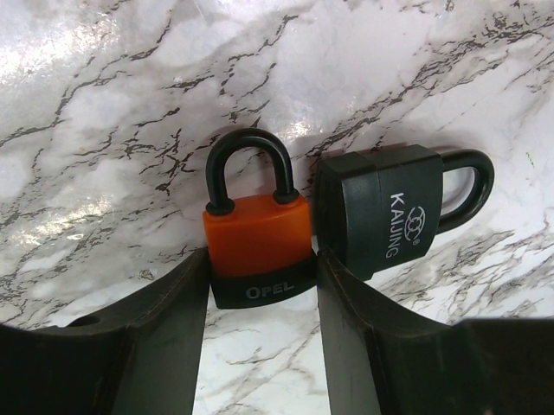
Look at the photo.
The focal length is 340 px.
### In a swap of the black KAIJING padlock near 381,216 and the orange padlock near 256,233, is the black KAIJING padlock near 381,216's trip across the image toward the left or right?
Left

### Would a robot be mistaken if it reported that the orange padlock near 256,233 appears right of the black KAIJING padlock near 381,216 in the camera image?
Yes

